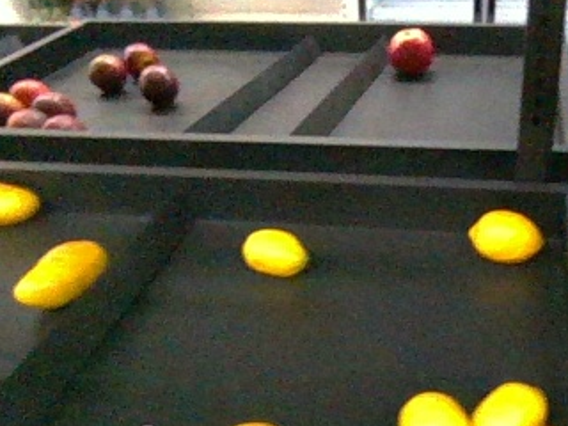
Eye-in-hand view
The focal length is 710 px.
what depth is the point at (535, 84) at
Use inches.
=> It's about 33.4 in away.
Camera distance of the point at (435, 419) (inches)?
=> Close to 23.2 in.
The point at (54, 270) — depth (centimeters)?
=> About 86.1 cm from the camera.
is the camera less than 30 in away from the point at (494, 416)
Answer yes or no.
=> yes
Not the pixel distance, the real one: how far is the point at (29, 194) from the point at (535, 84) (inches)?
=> About 28.0 in apart.
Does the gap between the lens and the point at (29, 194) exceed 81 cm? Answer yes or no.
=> yes
